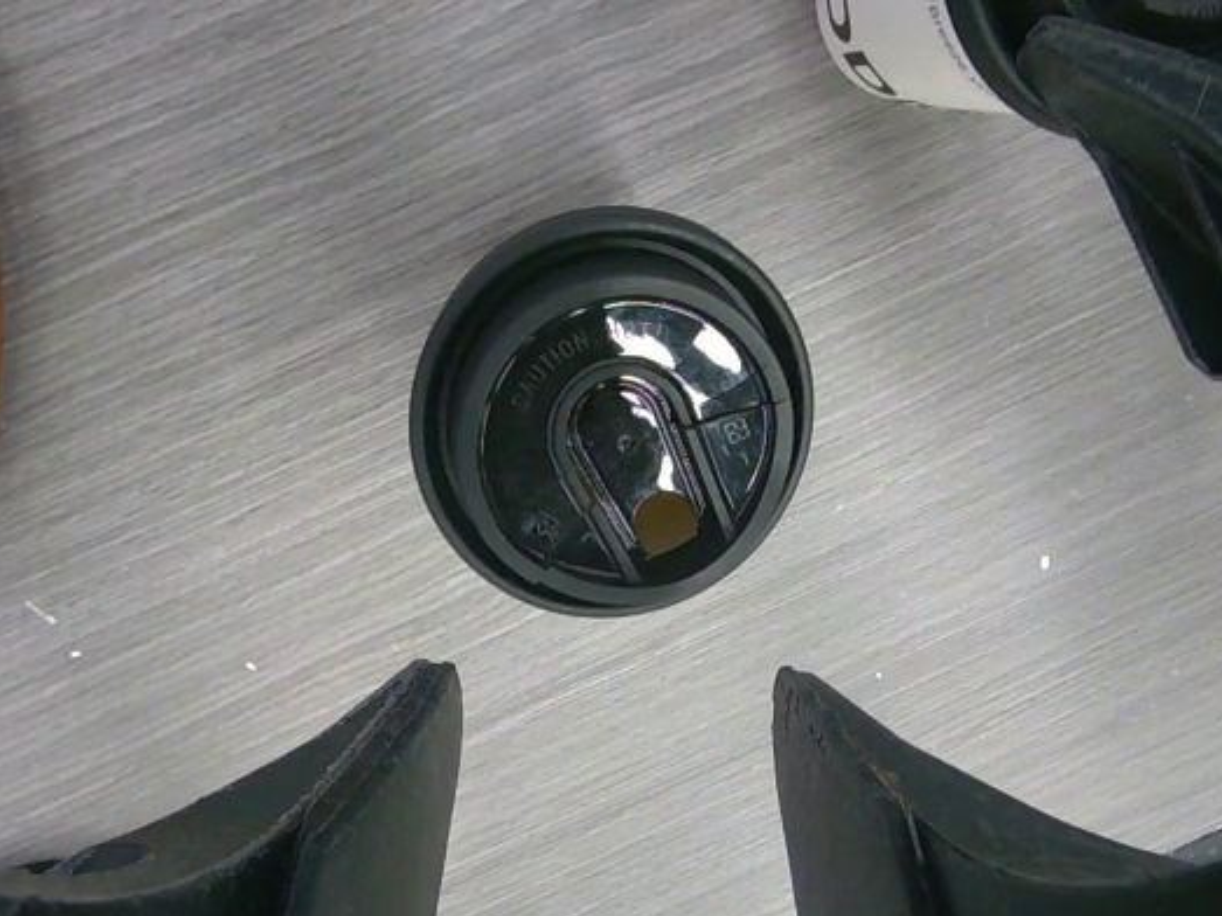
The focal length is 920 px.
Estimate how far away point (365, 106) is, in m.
0.261
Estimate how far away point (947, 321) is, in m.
0.322
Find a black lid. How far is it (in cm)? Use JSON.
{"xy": [611, 407], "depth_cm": 18.6}
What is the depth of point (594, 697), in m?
0.354
